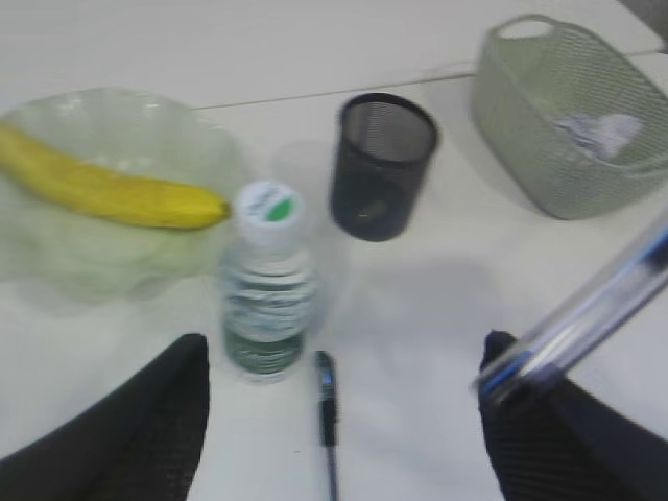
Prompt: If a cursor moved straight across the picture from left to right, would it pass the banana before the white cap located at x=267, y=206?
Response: yes

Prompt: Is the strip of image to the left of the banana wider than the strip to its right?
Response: no

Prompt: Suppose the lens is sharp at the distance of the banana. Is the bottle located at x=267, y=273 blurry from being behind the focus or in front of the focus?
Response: in front of the focus

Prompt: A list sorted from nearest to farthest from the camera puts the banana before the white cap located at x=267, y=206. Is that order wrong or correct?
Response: wrong

